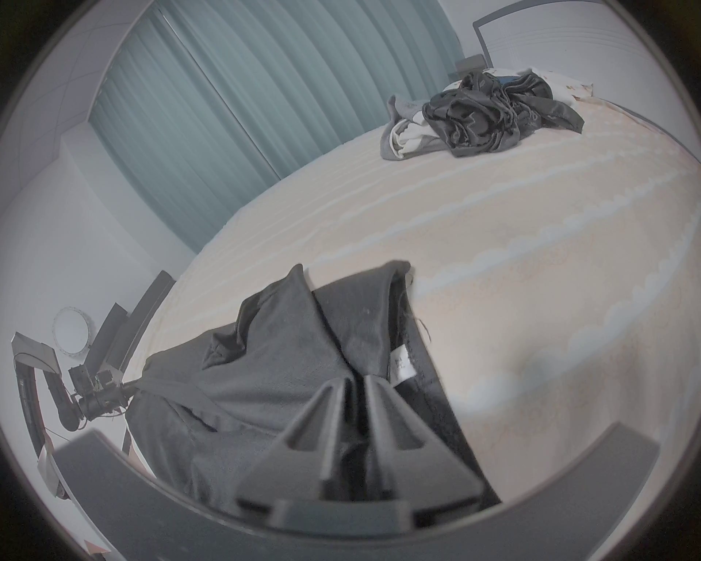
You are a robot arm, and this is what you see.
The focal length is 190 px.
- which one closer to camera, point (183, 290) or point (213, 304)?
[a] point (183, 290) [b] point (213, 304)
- b
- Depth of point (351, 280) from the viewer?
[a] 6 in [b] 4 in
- a
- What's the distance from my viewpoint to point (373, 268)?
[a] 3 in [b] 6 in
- b
